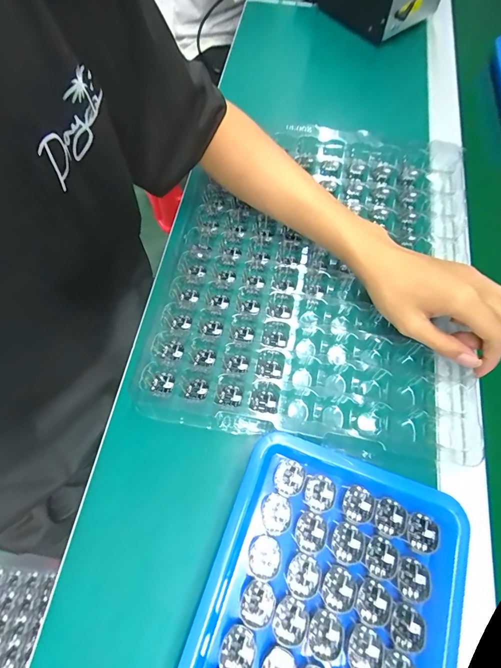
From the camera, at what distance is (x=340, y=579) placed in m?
0.254

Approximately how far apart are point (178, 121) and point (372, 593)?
1.341ft

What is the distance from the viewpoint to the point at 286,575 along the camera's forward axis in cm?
25.6

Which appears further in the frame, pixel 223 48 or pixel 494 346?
pixel 223 48

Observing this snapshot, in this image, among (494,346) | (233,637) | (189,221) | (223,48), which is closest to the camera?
(233,637)

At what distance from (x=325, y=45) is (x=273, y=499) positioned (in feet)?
2.051

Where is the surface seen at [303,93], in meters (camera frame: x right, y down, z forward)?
(0.083, -0.374, 0.517)

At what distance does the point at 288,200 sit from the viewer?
0.319 metres

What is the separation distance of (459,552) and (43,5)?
43.2cm

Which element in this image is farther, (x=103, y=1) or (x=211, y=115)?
(x=211, y=115)

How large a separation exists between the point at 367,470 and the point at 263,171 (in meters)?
0.286

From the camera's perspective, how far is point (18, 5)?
0.156 meters

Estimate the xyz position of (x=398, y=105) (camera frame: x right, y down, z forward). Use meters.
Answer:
(0.211, -0.324, 0.473)

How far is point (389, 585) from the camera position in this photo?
0.828ft

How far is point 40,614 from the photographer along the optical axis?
0.562 meters

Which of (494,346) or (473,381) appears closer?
(494,346)

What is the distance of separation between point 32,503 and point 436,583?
13.29 inches

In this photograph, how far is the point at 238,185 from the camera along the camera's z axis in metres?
0.349

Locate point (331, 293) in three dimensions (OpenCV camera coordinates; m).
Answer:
(0.084, -0.043, 0.347)

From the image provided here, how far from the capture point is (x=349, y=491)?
0.916 ft

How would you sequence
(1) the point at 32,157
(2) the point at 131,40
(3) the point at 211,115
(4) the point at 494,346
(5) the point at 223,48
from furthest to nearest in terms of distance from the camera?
(5) the point at 223,48 > (3) the point at 211,115 > (4) the point at 494,346 > (2) the point at 131,40 > (1) the point at 32,157

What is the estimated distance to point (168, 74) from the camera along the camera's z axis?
0.254 m

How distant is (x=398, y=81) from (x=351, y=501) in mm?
570
